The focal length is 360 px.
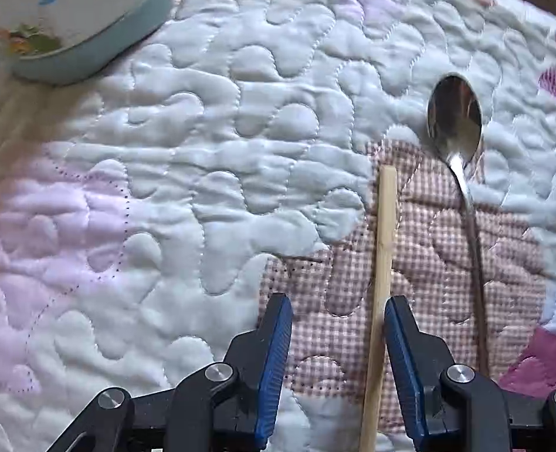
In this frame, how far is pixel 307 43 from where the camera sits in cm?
15.3

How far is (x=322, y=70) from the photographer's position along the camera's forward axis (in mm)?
150

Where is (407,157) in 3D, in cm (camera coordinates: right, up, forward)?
(5.5, 2.9, 14.5)

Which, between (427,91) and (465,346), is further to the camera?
(427,91)

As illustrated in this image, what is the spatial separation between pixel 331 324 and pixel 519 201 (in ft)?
0.353

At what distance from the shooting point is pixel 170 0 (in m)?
0.156

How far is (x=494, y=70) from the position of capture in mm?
160

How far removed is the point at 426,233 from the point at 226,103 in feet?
0.326

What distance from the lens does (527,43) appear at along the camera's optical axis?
16.4cm

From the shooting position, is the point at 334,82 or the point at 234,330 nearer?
the point at 234,330

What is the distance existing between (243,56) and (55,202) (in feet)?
0.344

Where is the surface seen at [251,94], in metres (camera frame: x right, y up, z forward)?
(-0.012, 0.056, 0.147)

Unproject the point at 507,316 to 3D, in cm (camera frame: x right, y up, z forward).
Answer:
(9.9, -4.1, 13.2)

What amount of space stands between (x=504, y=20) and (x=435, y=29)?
58 millimetres

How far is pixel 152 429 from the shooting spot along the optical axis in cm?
6.9

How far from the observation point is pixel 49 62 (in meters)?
0.130

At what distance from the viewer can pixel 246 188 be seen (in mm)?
139

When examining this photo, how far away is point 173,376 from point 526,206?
0.173 meters

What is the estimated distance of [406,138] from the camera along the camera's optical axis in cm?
14.6
